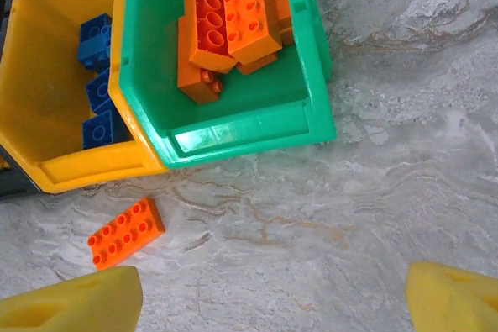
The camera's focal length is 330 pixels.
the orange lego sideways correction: 111 millimetres left
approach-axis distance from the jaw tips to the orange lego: 134 millimetres
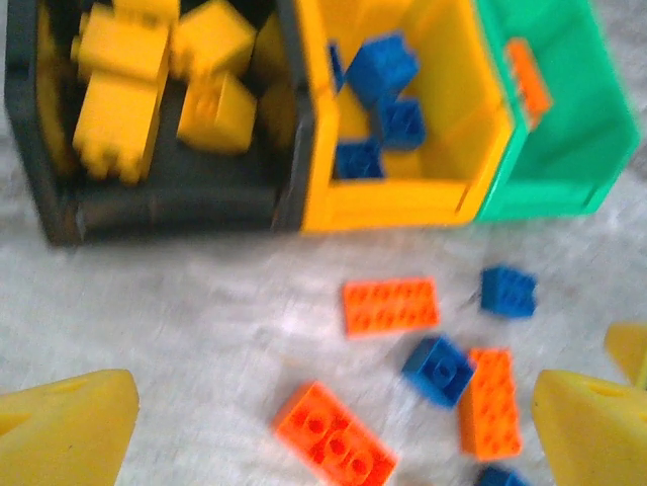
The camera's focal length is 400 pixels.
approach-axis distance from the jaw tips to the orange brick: 73 millimetres
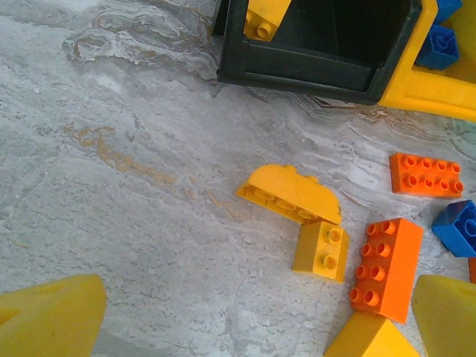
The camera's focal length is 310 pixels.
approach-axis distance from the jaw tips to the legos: 82 millimetres
